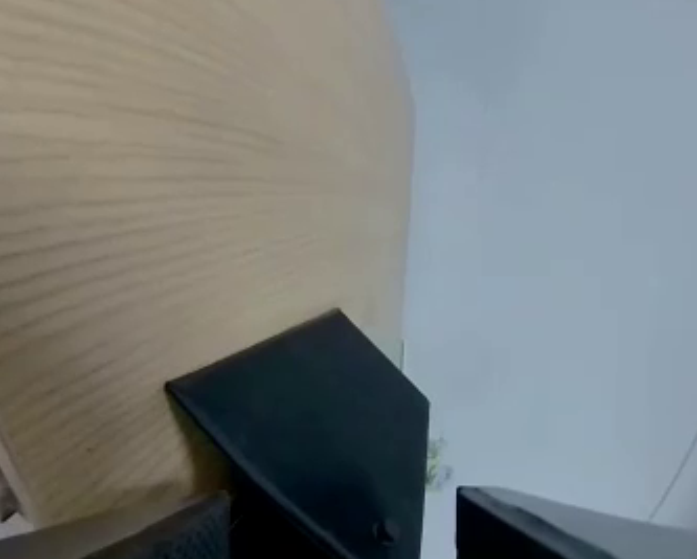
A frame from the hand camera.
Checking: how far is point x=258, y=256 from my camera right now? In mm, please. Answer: 149 millimeters
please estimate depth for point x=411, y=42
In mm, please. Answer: 914 millimeters
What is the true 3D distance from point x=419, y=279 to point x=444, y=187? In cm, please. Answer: 30.0 centimeters
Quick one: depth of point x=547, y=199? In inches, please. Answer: 35.1 inches
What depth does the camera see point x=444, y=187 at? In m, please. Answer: 0.963 meters
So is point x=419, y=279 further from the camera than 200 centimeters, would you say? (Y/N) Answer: N
